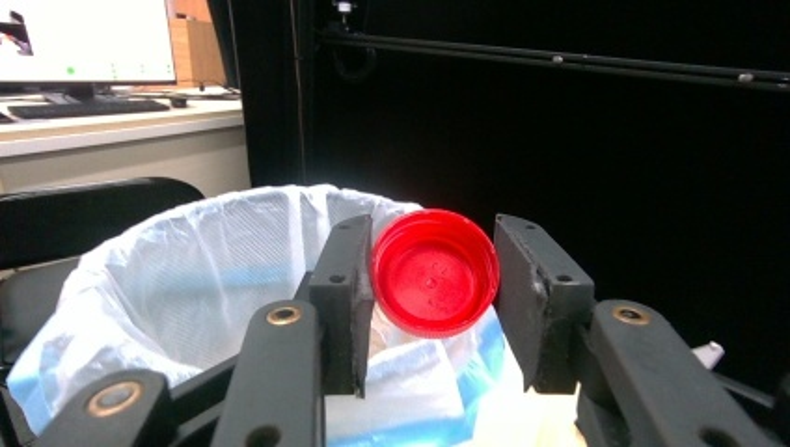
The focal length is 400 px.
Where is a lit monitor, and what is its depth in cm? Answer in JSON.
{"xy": [88, 43], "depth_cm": 141.8}
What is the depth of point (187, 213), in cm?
30.6
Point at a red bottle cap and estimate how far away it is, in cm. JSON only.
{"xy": [433, 272], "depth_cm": 10.3}
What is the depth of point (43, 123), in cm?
120.0
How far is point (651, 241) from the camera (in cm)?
109.5
